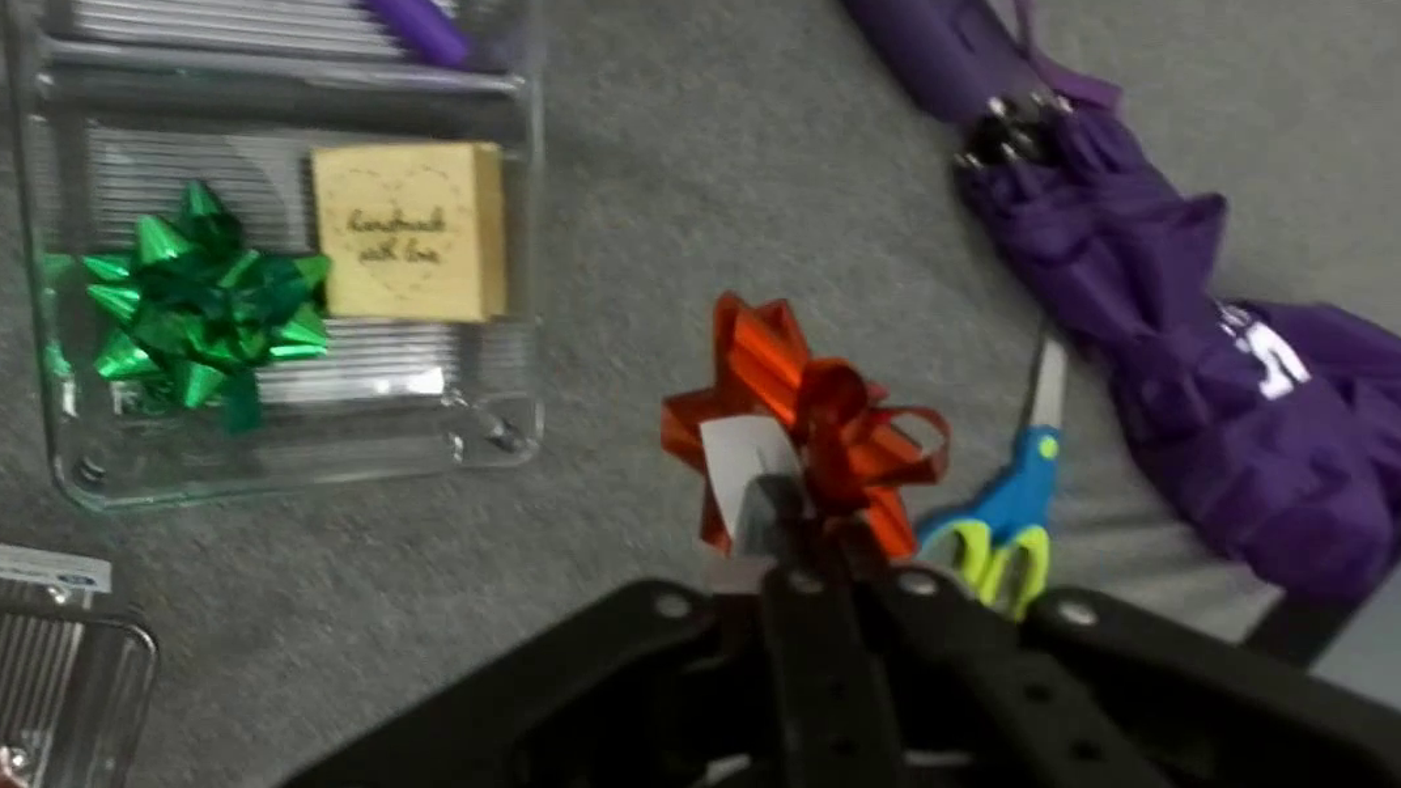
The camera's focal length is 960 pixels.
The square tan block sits 279 millimeters from the camera.
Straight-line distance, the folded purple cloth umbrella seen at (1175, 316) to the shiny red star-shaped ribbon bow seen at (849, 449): 347 millimeters.
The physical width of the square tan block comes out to 57 millimeters.
